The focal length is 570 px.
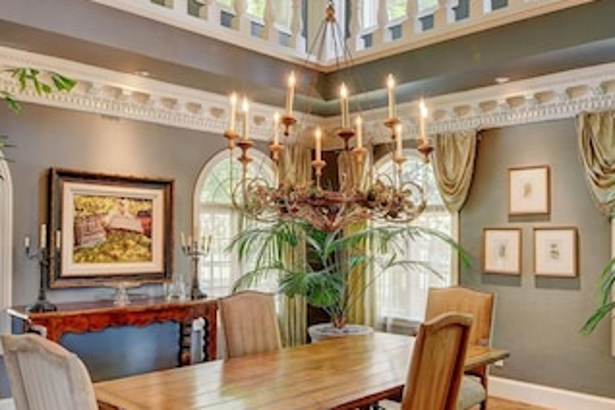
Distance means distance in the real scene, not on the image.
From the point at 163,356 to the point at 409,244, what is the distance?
2.62 m

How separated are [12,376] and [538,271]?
13.5 ft

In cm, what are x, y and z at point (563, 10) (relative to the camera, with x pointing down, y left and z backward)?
(-129, -171, -386)

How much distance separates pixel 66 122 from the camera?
15.2 feet

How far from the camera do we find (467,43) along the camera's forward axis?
14.2 ft

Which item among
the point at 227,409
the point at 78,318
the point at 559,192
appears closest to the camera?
the point at 227,409

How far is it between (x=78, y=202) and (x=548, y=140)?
3954 mm

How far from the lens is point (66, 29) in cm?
368

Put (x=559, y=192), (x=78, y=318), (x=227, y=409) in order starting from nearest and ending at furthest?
(x=227, y=409) → (x=78, y=318) → (x=559, y=192)

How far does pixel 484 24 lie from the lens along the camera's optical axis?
13.8ft

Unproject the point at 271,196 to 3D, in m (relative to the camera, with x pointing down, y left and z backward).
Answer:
(-0.04, 0.17, -2.71)

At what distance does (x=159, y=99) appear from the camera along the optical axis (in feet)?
16.4

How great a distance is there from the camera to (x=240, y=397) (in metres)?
2.42

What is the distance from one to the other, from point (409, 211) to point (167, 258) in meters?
2.87

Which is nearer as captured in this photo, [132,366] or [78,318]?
[78,318]

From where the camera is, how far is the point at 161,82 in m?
4.86

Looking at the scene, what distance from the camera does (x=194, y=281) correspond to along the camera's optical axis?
15.6ft

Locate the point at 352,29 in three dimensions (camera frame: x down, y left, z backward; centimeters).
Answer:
(-155, -41, -517)

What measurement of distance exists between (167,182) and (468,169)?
276 cm

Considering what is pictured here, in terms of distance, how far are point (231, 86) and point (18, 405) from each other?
3.39m

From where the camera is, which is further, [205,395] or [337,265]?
[337,265]

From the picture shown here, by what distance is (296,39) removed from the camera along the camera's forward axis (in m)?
4.90

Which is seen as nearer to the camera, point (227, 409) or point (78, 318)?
point (227, 409)
